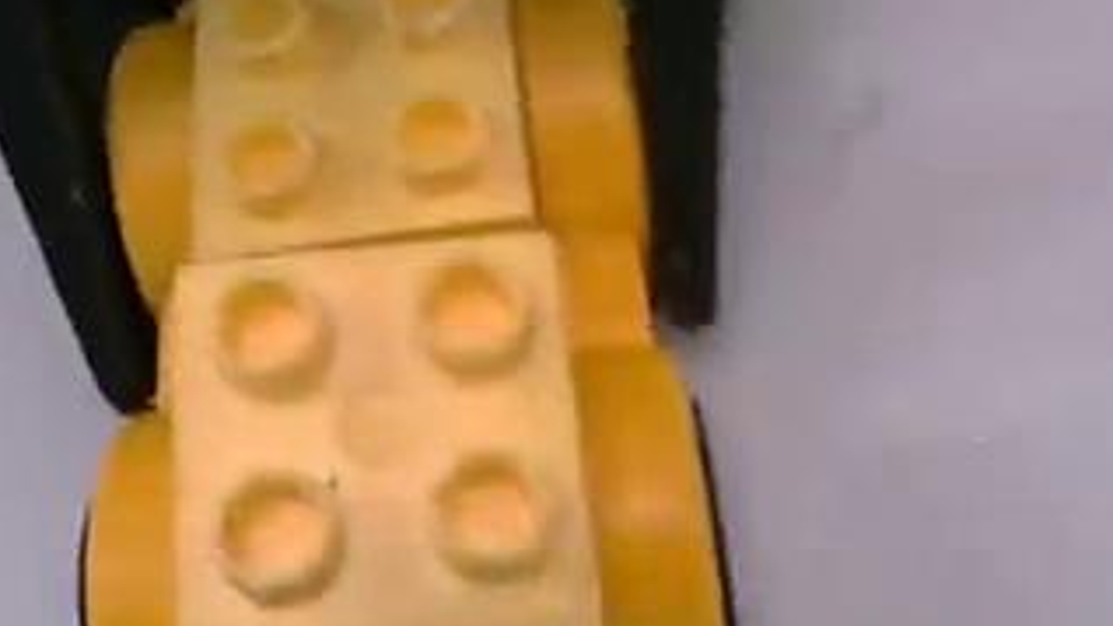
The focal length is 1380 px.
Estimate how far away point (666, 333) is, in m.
0.160
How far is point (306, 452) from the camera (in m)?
0.116
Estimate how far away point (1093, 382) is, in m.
0.153
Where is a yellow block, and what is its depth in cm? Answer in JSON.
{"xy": [379, 466], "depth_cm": 11.5}
